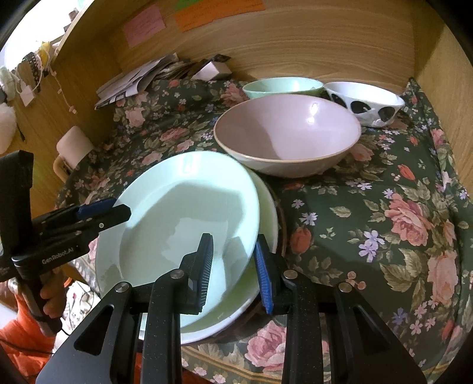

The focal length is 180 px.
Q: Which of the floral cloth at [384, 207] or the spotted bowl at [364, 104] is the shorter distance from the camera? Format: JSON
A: {"answer": "floral cloth"}
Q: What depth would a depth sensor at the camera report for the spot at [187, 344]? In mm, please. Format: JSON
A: {"answer_mm": 93}
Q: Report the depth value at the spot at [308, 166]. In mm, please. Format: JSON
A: {"answer_mm": 127}
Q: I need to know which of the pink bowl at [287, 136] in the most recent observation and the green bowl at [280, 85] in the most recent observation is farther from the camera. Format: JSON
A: {"answer": "green bowl"}
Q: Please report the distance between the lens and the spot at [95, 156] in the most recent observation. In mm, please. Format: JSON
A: {"answer_mm": 345}
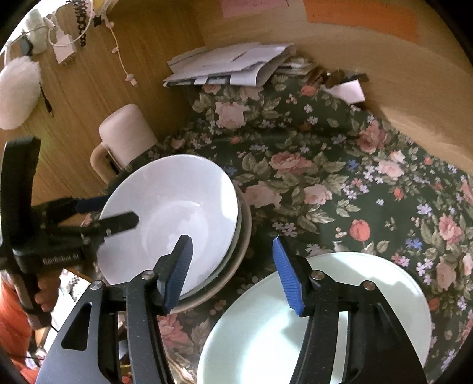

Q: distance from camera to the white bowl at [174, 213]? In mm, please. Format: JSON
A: {"answer_mm": 193}
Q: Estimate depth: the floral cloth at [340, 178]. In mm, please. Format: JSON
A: {"answer_mm": 209}
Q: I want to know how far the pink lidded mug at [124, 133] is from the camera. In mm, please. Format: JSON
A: {"answer_mm": 230}
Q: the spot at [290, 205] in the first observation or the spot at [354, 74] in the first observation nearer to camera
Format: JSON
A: {"answer": "spot at [290, 205] in the first observation"}
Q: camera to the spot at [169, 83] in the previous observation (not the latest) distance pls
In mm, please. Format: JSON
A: {"answer_mm": 302}
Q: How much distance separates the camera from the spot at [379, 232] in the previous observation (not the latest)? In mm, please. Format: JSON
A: {"answer_mm": 115}
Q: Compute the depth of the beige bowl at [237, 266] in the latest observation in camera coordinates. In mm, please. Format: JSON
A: {"answer_mm": 124}
